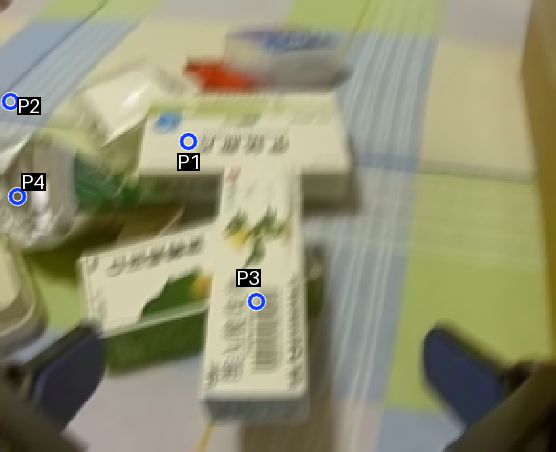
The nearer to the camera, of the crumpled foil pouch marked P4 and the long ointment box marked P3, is the long ointment box.
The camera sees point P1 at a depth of 32 cm.
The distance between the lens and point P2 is 44 cm.
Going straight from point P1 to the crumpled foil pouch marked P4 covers 11 cm.
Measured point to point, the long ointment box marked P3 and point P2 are 34 cm apart.
